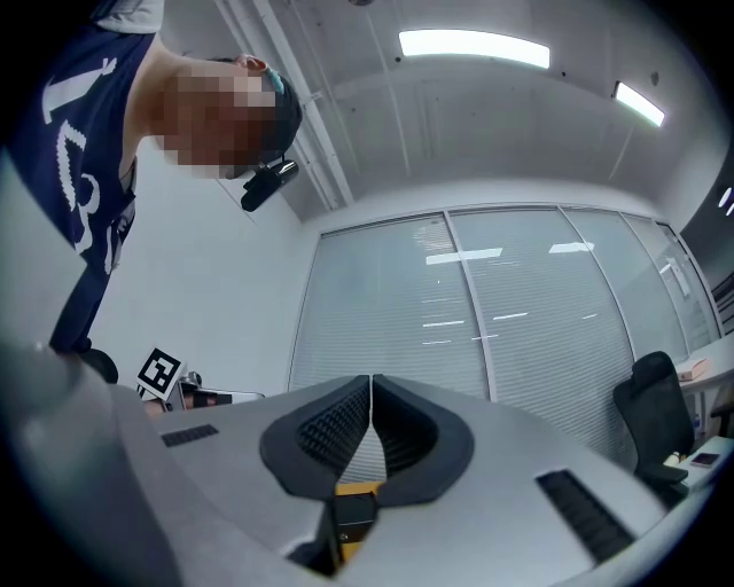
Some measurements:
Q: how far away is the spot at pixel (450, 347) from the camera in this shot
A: Maybe 0.800m.
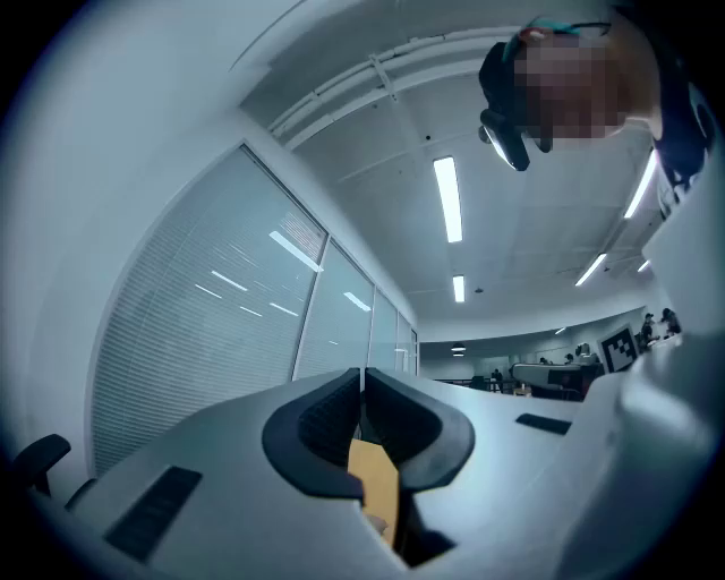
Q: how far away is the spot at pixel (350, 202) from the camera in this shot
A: Maybe 2.147m.
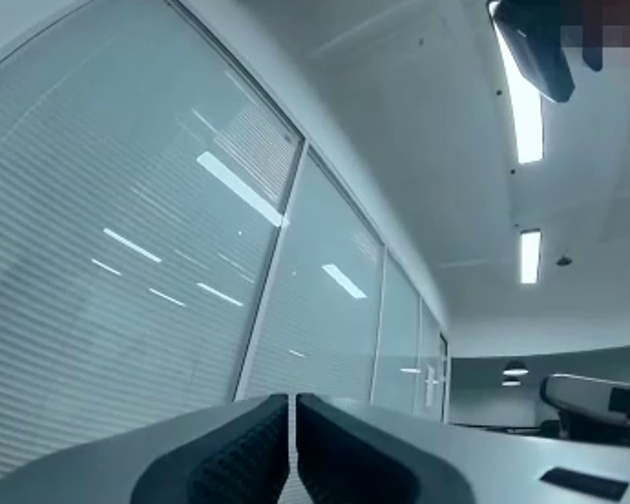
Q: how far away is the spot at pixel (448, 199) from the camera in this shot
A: Maybe 3.075m.
